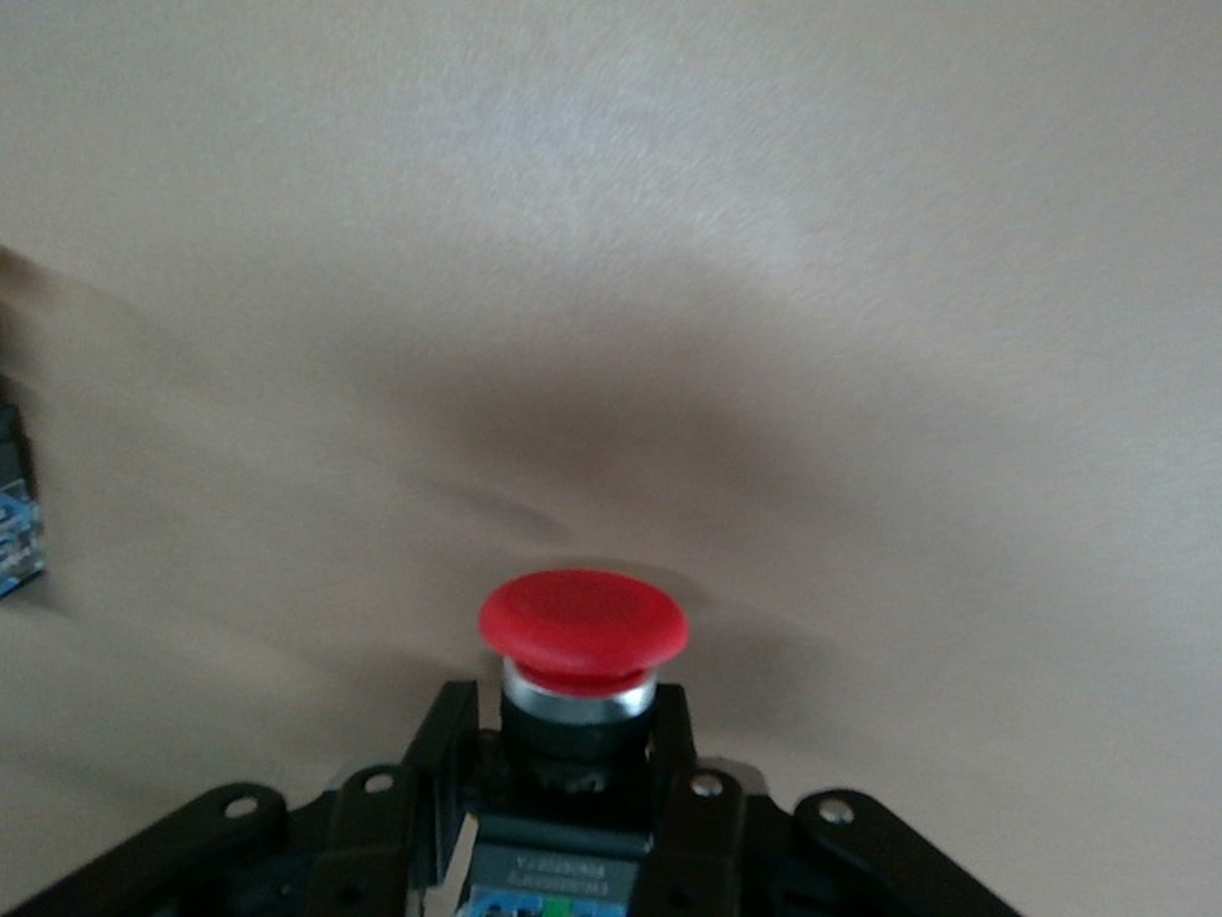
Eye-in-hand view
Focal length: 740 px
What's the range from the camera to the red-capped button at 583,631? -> That's 13.5 cm.
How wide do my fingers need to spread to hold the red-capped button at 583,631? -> I'd say 3.9 cm.
